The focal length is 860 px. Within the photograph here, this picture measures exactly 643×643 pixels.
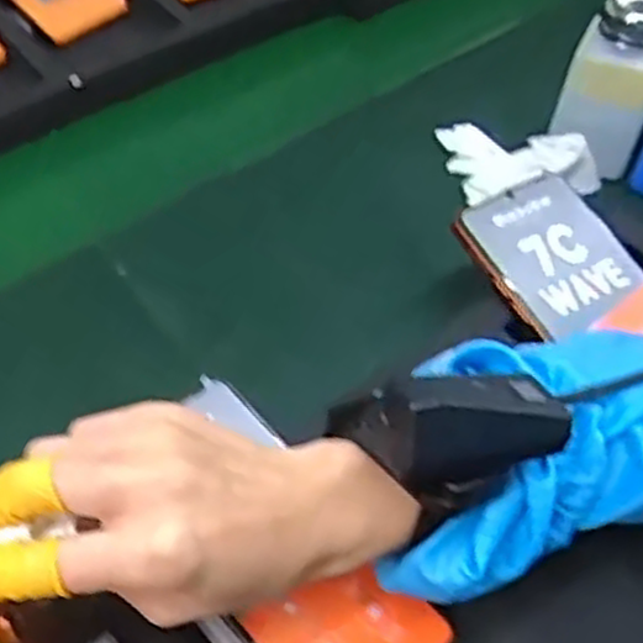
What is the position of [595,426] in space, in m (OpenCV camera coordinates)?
(0.103, 0.042, 0.344)

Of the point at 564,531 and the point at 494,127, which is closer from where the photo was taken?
the point at 564,531

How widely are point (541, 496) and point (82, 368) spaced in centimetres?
26.7

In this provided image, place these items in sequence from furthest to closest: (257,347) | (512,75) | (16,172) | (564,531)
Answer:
(512,75) > (16,172) > (257,347) > (564,531)

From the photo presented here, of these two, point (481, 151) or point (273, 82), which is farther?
point (273, 82)

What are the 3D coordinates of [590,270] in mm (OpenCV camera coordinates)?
(140, -24, 488)

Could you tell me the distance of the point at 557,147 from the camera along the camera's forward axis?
57.5 centimetres

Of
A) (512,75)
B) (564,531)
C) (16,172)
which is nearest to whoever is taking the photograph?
(564,531)

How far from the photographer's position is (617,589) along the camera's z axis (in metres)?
0.40

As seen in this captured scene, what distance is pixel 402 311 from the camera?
500 mm

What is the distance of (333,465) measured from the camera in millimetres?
331

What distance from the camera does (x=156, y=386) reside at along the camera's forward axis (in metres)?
0.47

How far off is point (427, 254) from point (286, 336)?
10.8cm

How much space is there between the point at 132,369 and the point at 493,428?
0.24 m

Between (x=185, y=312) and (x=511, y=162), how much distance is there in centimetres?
23.6

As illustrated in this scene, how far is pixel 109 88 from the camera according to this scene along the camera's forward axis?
25.07 inches

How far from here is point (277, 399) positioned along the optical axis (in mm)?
470

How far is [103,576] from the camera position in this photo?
27.0 centimetres

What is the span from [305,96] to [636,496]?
1.325 ft

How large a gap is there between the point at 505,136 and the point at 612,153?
68 mm

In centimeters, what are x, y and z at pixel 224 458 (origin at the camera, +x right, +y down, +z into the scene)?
(-3.6, 5.1, 31.1)

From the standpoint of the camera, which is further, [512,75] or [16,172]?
[512,75]

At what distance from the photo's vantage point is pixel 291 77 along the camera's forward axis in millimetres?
655
